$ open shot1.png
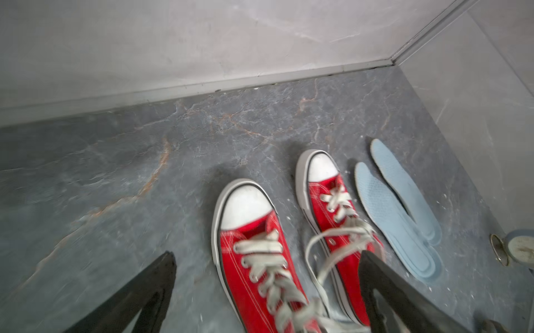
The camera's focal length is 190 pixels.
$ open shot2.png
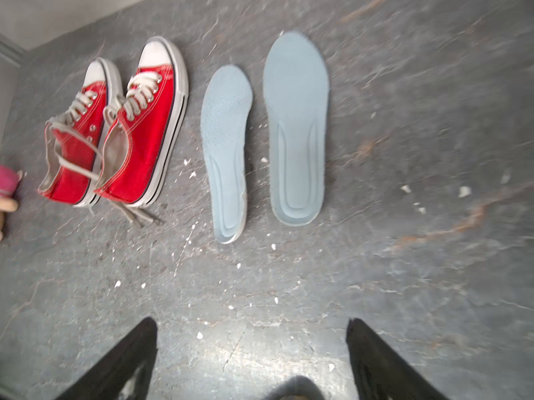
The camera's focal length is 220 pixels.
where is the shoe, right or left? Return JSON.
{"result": "left"}

